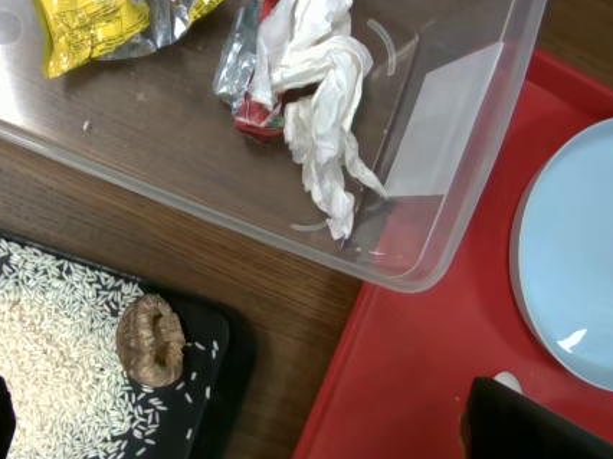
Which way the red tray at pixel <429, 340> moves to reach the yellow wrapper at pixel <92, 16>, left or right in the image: left.
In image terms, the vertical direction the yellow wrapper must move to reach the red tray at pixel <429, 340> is down.
